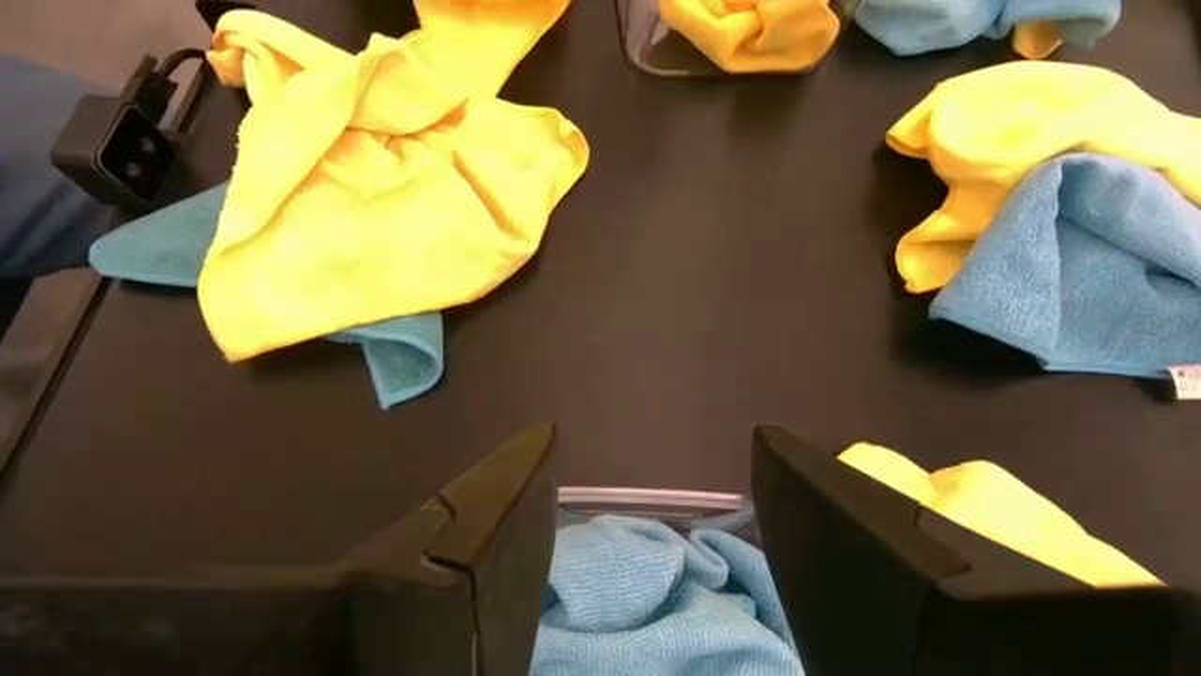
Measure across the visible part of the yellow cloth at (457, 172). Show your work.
Physical span ≈ 19.8 cm
Edges: (230, 186), (584, 165)
Span in pixels = sqrt((584 - 230)^2 + (186 - 165)^2) = 355 px
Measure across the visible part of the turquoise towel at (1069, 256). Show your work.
Physical span ≈ 12.9 cm
Edges: (1062, 371), (1077, 155)
Span in pixels = sqrt((1077 - 1062)^2 + (371 - 155)^2) = 217 px
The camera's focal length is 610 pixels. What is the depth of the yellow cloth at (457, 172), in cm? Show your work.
Distance = focal length * physical span / span in pixels = 610 * 19.8 / 355 = 34.0 cm
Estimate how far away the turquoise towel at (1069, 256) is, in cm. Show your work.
Distance = focal length * physical span / span in pixels = 610 * 12.9 / 217 = 36.3 cm
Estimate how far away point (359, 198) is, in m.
0.323
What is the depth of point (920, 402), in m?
0.360
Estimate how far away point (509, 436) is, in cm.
33.1
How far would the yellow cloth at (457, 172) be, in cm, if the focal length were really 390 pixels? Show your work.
Distance = focal length * physical span / span in pixels = 390 * 19.8 / 355 = 21.8 cm
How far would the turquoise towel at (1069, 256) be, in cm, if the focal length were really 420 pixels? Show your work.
Distance = focal length * physical span / span in pixels = 420 * 12.9 / 217 = 25.0 cm
